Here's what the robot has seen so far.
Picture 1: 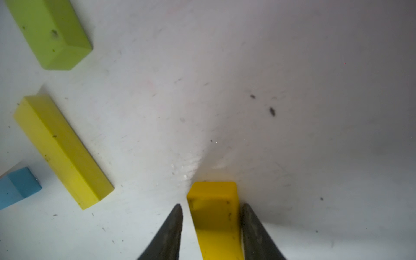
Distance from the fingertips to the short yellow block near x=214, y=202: 2.0 centimetres.
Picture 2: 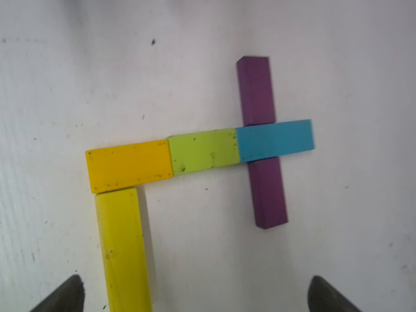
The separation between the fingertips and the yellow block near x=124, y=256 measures 8.7 centimetres.
